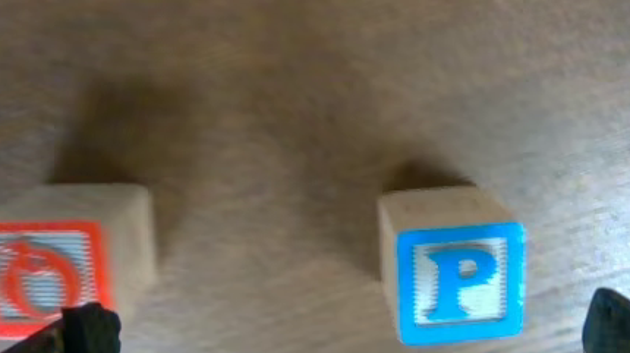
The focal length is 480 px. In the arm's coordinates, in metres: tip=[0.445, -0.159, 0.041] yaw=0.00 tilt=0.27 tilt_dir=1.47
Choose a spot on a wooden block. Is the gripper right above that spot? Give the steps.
Wooden block: at (63, 248)
Going straight down, the gripper lands at: (328, 240)
Offset right in the picture ≈ -0.062 m
Offset up in the picture ≈ 0.009 m
Picture right, in the arm's axes = (cos(yaw), sin(yaw)) = (cos(0.00), sin(0.00)) = (1.000, 0.000)
Picture up, in the arm's axes = (-sin(yaw), cos(yaw)) = (0.000, 1.000)
Move = offset right * picture right + offset up * picture up = -0.062 * (1.000, 0.000) + 0.009 * (0.000, 1.000) = (-0.062, 0.009) m
Goal = tip + move = (0.445, -0.159) + (-0.062, 0.009) = (0.383, -0.150) m
Distance to move = sqrt((-0.062)^2 + 0.009^2) = 0.063 m
Lined up (within 0.02 m)? 0.063 >= 0.02, so no
